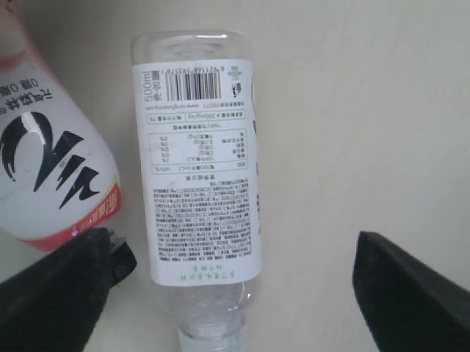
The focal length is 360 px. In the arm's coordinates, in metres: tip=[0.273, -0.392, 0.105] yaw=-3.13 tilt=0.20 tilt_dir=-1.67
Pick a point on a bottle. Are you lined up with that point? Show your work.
Bottle: pixel (198, 168)
Spot straight below the gripper: (234, 206)
Error right in the picture ≈ -0.017 m
Error up in the picture ≈ 0.019 m
Picture right, in the arm's axes = (cos(yaw), sin(yaw)) = (cos(-3.13), sin(-3.13)) = (-1.000, -0.012)
Picture up, in the arm's axes = (-sin(yaw), cos(yaw)) = (0.012, -1.000)
Move = error right * picture right + error up * picture up = -0.017 * (-1.000, -0.012) + 0.019 * (0.012, -1.000) = (0.017, -0.019) m
Target = tip + move = (0.273, -0.392) + (0.017, -0.019) = (0.290, -0.411) m
Length of the move = sqrt(0.017^2 + (-0.019)^2) = 0.025 m
Lined up (within 0.02 m)? 0.025 >= 0.02, so no
